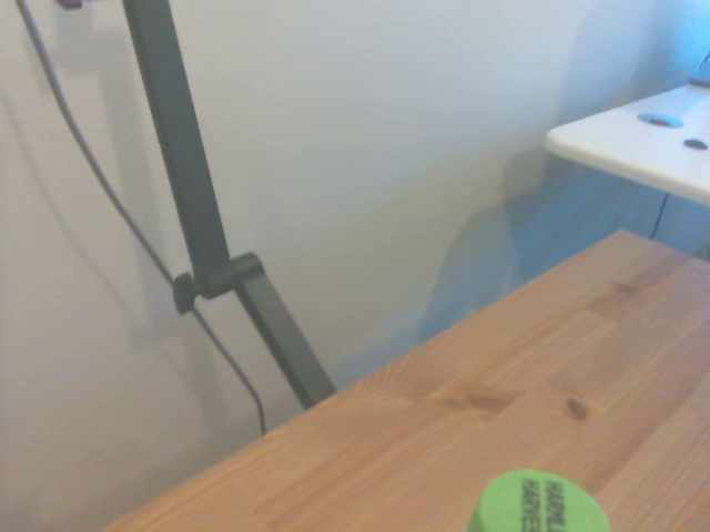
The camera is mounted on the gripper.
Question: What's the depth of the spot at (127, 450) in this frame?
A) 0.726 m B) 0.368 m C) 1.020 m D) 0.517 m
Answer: A

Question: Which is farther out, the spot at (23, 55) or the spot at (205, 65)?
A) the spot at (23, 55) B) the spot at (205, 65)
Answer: B

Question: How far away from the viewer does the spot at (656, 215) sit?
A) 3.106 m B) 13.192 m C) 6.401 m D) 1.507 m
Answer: D

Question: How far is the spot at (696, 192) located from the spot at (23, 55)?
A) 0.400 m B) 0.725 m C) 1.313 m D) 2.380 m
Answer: B

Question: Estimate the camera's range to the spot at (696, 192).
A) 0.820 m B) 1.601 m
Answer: A

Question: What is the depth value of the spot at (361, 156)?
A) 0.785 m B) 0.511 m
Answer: A

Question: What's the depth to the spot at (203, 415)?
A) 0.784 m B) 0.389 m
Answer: A

